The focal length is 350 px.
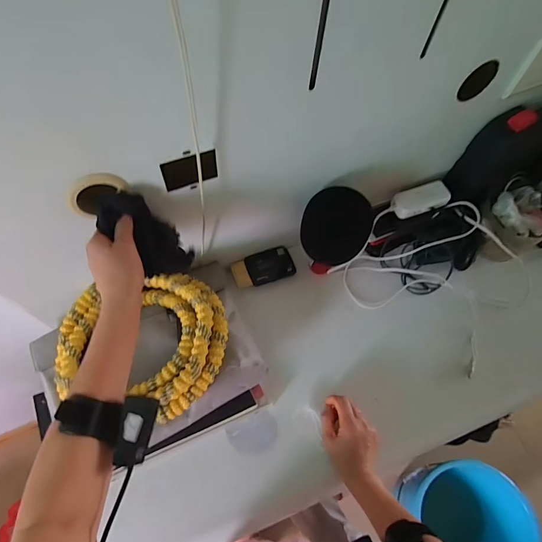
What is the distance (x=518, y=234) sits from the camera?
0.722 meters

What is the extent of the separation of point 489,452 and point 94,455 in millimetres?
1912

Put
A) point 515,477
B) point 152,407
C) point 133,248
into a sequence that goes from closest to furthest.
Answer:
point 152,407 < point 133,248 < point 515,477

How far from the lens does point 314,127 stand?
914 millimetres

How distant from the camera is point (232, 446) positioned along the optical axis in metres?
0.559

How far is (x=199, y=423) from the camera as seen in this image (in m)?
0.524

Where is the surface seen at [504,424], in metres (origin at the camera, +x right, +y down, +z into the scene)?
(0.773, 0.516, 1.176)

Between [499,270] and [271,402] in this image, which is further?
[499,270]

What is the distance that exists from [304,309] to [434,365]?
306 millimetres

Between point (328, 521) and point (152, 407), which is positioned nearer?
point (152, 407)

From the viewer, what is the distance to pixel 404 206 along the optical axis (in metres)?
0.706

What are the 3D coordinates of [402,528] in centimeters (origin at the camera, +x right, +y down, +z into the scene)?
(16.2, 32.1, 41.6)

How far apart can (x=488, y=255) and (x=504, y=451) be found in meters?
1.389

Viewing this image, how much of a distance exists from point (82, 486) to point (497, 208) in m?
0.804

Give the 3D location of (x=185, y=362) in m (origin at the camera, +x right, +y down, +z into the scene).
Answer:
(-0.126, 0.135, 0.497)

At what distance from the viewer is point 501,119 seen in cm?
66.3

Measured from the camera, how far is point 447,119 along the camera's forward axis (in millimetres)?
711

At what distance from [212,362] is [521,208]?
62.9 cm

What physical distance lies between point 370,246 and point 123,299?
1.626 feet

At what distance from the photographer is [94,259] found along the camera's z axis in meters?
0.402

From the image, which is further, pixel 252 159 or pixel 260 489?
pixel 252 159

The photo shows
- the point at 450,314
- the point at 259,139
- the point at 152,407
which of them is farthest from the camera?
the point at 259,139

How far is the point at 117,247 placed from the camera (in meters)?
0.404
